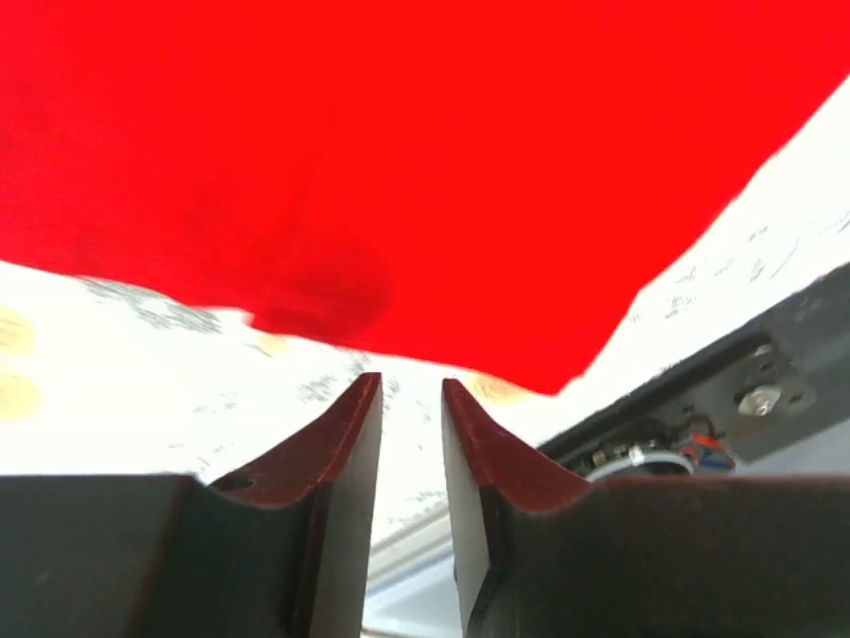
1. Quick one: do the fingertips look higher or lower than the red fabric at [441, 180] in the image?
The fingertips are lower in the image.
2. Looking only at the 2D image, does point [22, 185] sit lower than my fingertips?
No.
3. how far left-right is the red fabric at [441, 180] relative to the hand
Lining my fingers up with the red fabric takes a sideways move of 0.009 metres to the right.
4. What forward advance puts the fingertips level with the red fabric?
The fingertips would draw level with the red fabric after a forward move of 0.054 metres.
